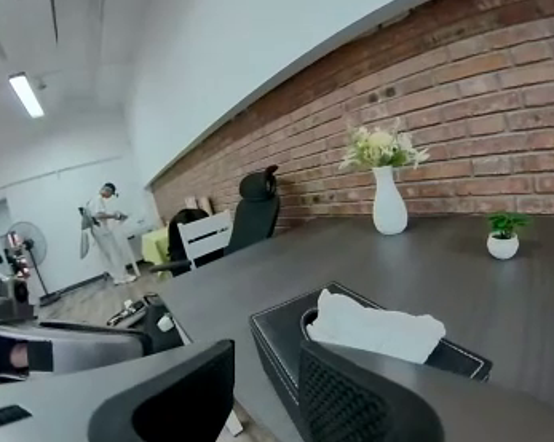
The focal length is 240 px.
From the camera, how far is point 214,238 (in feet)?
5.173

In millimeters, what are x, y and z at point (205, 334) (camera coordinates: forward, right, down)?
(421, -135, 214)

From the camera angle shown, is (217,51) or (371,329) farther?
(217,51)

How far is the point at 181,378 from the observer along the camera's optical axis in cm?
6.4

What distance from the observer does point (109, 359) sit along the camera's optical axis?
4.76 inches

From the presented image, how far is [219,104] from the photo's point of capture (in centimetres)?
135.0

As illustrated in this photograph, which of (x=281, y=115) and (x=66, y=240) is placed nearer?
(x=281, y=115)

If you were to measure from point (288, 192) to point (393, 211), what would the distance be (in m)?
0.711

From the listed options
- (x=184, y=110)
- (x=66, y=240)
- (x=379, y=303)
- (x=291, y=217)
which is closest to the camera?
(x=379, y=303)

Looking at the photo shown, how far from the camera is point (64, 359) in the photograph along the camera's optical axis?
4.16 inches

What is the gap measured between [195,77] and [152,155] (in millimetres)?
1785

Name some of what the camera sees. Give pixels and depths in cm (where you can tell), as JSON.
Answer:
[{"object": "brick wall", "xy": [532, 78]}, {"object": "box", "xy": [283, 331], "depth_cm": 23.2}]

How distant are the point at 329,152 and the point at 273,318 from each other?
2.988 ft

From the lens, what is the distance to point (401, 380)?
0.206 feet

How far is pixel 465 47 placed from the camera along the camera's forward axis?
517 millimetres

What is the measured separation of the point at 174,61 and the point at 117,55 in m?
1.734

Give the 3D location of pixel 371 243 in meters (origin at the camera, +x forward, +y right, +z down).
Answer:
(0.667, 0.270, 0.064)

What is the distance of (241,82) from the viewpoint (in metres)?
1.132
